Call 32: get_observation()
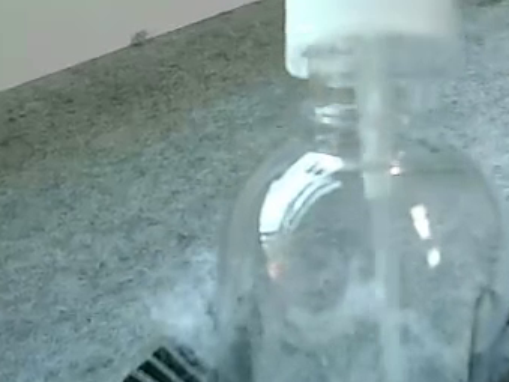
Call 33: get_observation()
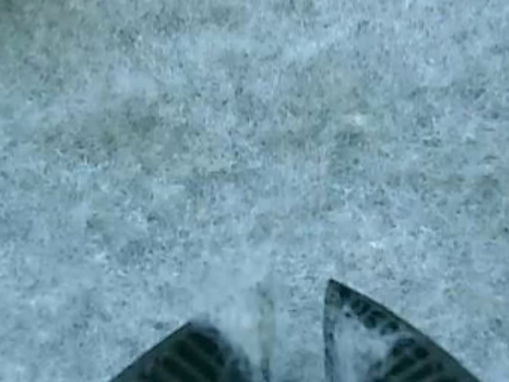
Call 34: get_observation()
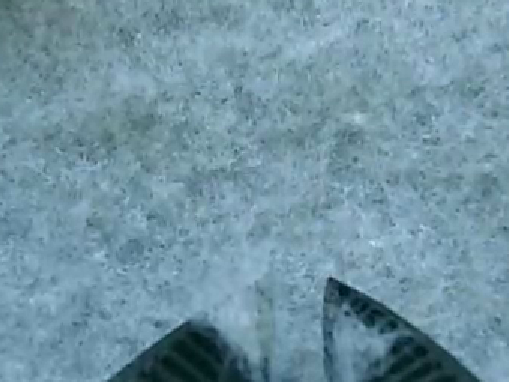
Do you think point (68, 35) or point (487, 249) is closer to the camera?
Point (487, 249).
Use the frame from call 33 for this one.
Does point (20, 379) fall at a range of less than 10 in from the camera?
Yes.
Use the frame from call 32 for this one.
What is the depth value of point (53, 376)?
Around 10.3 in.
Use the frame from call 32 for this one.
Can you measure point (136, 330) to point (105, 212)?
Around 3.2 in.
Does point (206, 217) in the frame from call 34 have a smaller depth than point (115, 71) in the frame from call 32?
Yes.
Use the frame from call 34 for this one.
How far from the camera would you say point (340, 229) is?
Around 5.3 in.
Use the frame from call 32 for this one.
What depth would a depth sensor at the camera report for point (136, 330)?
Around 10.8 in.
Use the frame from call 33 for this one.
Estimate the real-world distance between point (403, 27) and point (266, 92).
Around 1.2 in.
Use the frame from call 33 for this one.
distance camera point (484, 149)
Around 5.1 in.
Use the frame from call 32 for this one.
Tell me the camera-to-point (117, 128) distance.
Around 15.7 in.
